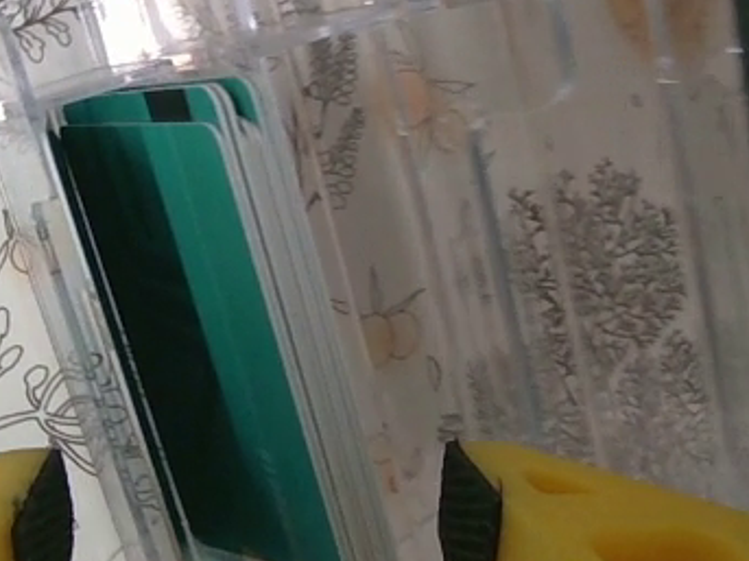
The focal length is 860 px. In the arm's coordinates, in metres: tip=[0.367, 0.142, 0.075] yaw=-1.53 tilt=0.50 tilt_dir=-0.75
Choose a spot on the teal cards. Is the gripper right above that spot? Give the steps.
Teal cards: pixel (199, 361)
Going straight down, the gripper lands at: (161, 374)
Gap right in the image ≈ 0.003 m
Gap up in the image ≈ 0.004 m
Image right, in the arm's axes = (cos(yaw), sin(yaw)) = (cos(-1.53), sin(-1.53)) = (0.041, -0.999)
Image up, in the arm's axes = (-sin(yaw), cos(yaw)) = (0.999, 0.041)
Move = gap right * image right + gap up * image up = 0.003 * (0.041, -0.999) + 0.004 * (0.999, 0.041) = (0.004, -0.003) m
Target = tip + move = (0.367, 0.142) + (0.004, -0.003) = (0.371, 0.139) m
Length of the move = sqrt(0.004^2 + (-0.003)^2) = 0.005 m
Lined up (within 0.02 m)? 0.005 < 0.02, so yes
